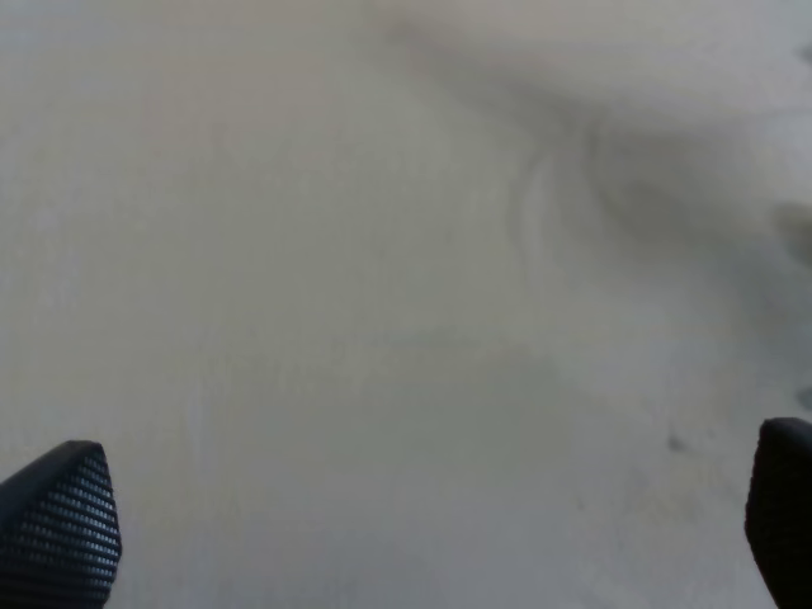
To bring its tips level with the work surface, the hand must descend 24 centimeters.
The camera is 35 centimeters above the work surface.
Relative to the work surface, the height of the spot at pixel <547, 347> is 0 centimeters.
